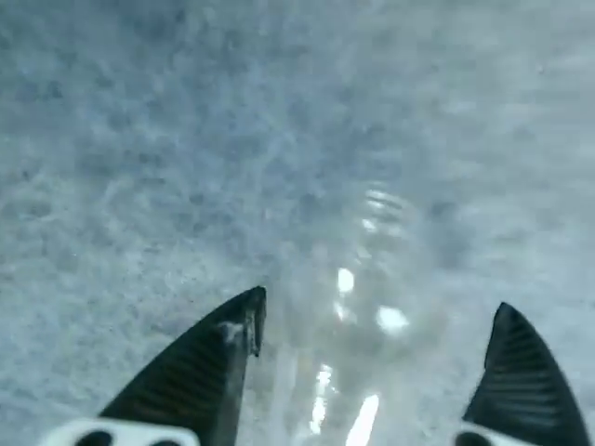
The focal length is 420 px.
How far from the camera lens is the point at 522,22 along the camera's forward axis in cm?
10.0

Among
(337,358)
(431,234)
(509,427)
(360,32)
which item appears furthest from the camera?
(337,358)

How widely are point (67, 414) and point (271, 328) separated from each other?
0.320 ft

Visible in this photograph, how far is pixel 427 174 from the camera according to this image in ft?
0.379

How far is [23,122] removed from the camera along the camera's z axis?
4.61 inches

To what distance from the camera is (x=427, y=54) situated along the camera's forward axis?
10.4 centimetres

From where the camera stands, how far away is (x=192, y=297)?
139mm

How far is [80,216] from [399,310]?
0.104 meters

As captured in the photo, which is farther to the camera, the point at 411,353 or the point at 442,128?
the point at 411,353

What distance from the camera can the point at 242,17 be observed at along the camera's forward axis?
4.07 inches

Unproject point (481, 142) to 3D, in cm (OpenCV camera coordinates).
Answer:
(4.6, -2.1, 11.1)

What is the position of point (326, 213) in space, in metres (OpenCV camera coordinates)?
(0.006, -0.003, 0.123)

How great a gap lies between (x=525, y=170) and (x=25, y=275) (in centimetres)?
15.8

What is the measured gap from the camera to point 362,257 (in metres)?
0.128

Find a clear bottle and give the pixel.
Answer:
[372, 321]

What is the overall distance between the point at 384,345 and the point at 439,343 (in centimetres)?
1.8

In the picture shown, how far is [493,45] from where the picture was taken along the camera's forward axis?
10.2cm

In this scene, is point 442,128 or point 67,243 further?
point 67,243
